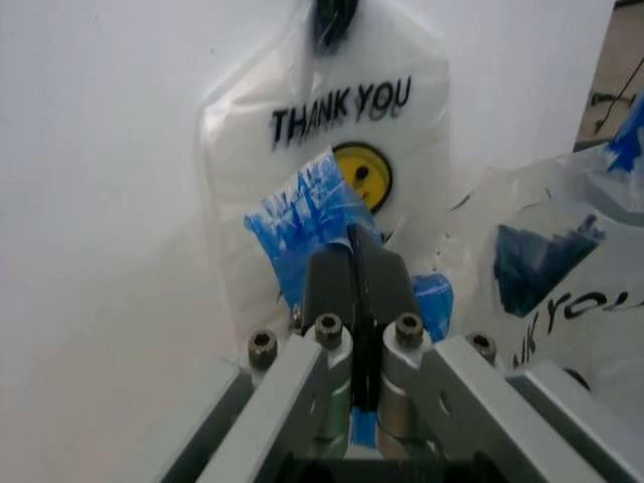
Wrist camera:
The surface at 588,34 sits 53 centimetres from the camera.
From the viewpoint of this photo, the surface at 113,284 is 34 centimetres away.
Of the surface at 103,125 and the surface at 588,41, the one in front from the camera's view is the surface at 103,125.
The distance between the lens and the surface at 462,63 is 44 centimetres.
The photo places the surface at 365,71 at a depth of 36 centimetres.
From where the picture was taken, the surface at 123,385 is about 39 centimetres away.
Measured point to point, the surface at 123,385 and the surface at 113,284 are 11 centimetres apart.
